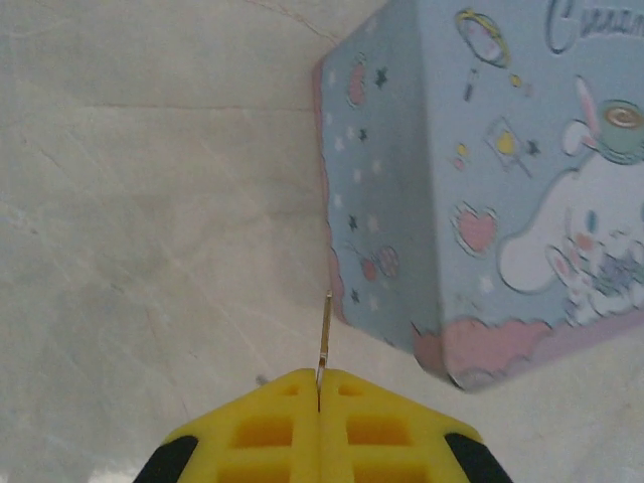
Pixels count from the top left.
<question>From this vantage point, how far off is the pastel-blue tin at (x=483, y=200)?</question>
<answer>11.6 cm.</answer>
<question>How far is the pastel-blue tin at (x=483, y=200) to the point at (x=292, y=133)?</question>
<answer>8.7 cm.</answer>
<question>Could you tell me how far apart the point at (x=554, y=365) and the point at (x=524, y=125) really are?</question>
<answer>19.5 cm.</answer>
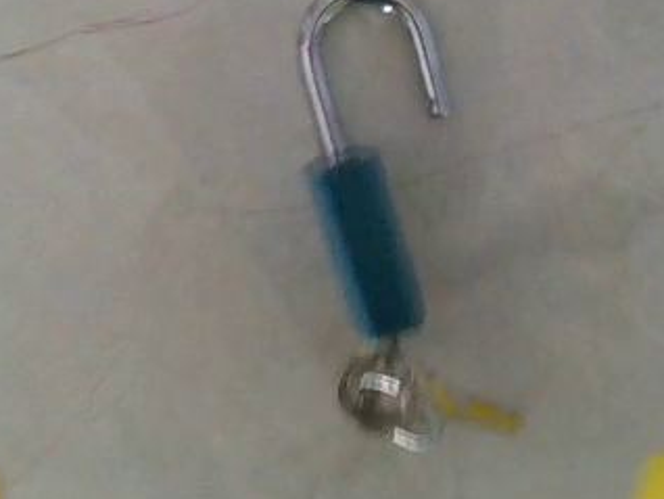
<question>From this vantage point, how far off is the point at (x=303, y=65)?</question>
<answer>12.8 cm.</answer>
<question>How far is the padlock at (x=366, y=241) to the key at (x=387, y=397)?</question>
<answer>3.7 cm.</answer>
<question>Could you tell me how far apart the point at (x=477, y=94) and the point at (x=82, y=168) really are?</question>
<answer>6.6 cm.</answer>
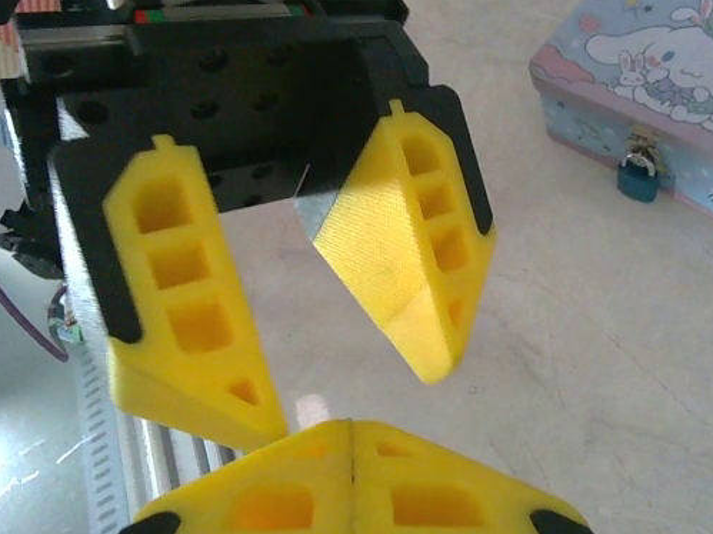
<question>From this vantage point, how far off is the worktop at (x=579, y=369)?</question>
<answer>35.4 cm.</answer>
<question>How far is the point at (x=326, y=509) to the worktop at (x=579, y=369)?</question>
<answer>32.3 cm.</answer>
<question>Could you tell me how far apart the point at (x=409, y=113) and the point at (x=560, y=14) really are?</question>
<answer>40.5 cm.</answer>
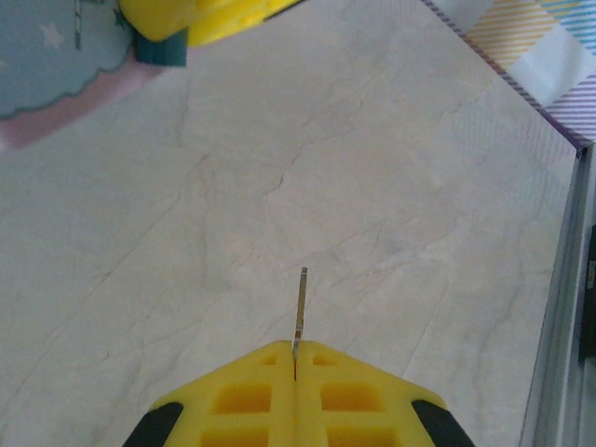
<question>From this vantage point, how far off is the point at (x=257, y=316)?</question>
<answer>20.3 cm.</answer>
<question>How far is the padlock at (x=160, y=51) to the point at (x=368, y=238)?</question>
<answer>18.7 cm.</answer>
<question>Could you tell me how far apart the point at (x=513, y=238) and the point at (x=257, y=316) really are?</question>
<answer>27.4 cm.</answer>
